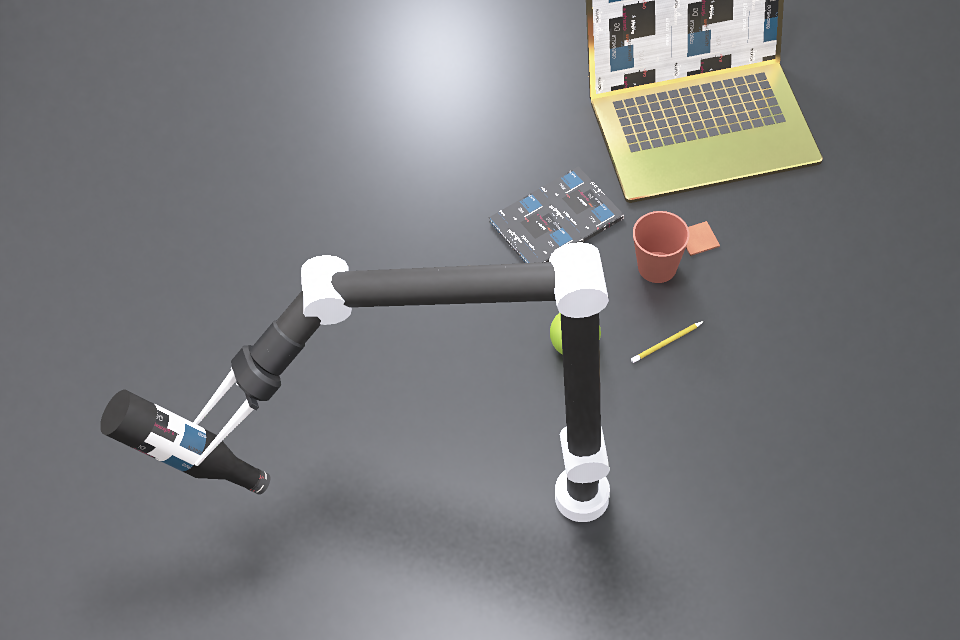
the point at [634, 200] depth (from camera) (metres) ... 2.48
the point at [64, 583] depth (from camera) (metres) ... 2.15
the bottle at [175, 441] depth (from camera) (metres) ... 1.91
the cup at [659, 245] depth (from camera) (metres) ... 2.42
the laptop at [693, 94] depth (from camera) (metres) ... 2.59
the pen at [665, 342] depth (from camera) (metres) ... 2.33
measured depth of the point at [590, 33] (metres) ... 2.51
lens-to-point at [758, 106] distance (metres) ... 2.57
